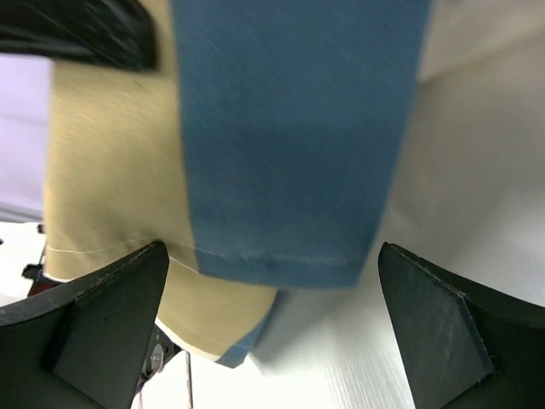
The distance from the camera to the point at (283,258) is 0.144 m.
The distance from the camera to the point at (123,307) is 0.107 m.
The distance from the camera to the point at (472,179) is 0.188 m.
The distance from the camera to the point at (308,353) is 0.240 m.
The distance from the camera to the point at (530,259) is 0.158 m.
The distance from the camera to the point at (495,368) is 0.070 m.
